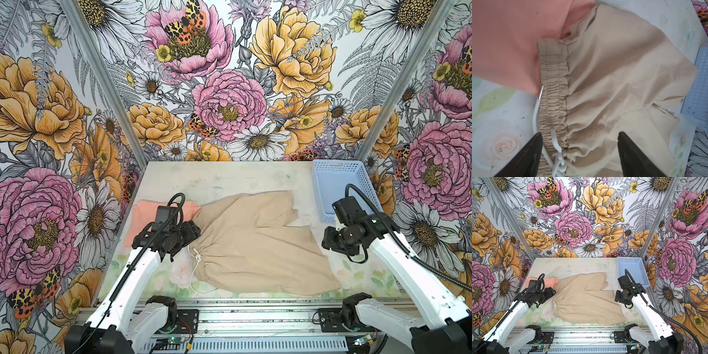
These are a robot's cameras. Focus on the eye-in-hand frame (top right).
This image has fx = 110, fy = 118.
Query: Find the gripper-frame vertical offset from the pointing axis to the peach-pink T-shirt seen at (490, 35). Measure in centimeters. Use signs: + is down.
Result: -7.3
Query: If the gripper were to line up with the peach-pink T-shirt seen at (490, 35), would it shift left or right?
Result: left
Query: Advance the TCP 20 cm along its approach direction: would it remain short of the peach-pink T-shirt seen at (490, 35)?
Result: No
